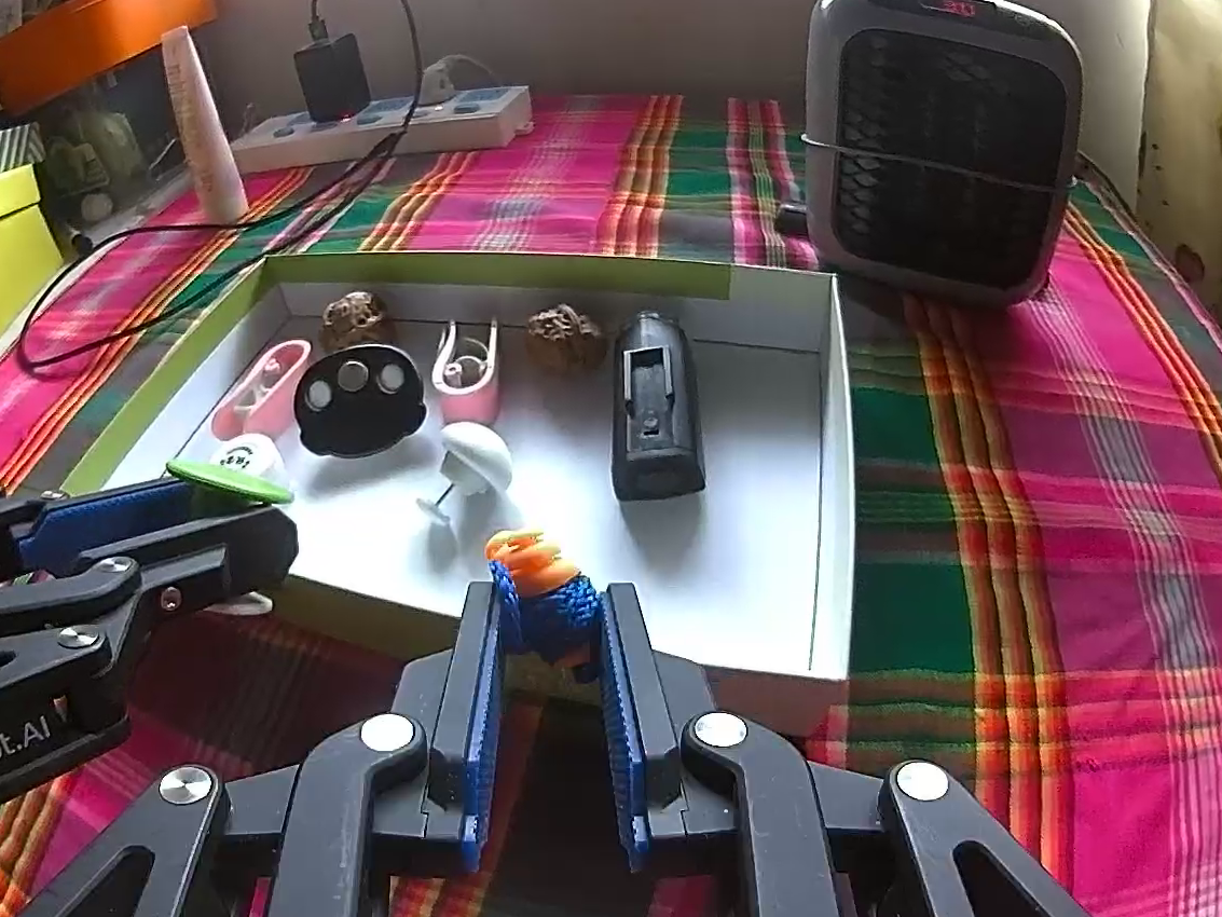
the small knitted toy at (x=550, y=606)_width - 1.7 cm
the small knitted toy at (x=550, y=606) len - 2.4 cm
